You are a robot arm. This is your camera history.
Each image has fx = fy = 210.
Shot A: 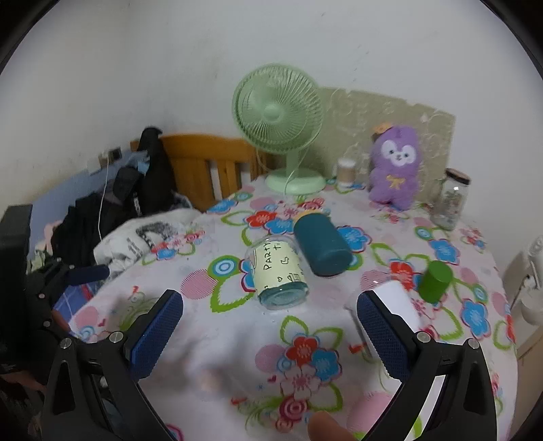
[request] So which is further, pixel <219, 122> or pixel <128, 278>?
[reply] pixel <219, 122>
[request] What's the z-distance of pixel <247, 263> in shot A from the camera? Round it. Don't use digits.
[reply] thirty-three centimetres
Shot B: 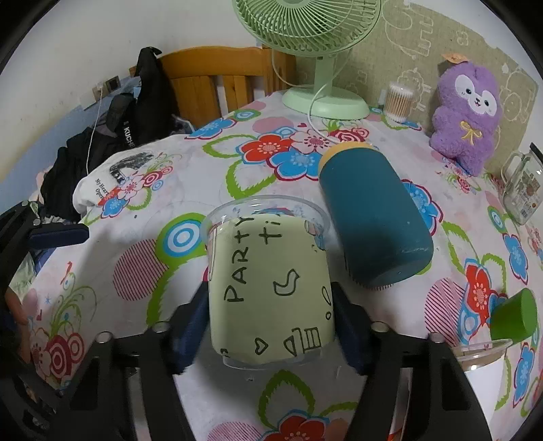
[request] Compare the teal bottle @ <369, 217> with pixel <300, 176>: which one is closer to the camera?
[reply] the teal bottle @ <369, 217>
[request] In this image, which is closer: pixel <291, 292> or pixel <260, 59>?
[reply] pixel <291, 292>
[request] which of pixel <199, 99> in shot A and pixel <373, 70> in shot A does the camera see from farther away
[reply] pixel <199, 99> in shot A
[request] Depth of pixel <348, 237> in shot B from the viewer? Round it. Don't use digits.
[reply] thirteen centimetres
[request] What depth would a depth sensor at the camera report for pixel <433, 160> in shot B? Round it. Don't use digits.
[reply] twenty-four centimetres
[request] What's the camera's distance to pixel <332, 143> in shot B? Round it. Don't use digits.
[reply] twenty-five centimetres
